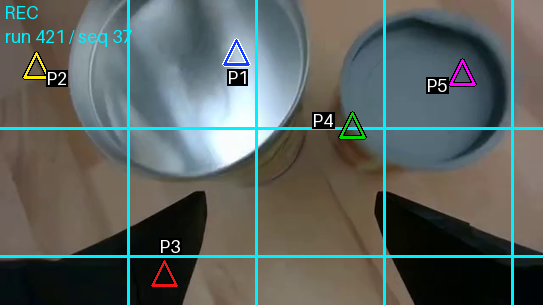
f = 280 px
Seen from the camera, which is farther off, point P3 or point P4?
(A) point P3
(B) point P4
B
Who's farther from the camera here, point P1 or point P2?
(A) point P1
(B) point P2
B
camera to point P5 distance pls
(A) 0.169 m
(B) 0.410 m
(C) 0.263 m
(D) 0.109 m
D
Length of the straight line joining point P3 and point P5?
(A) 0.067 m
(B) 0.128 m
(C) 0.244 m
B
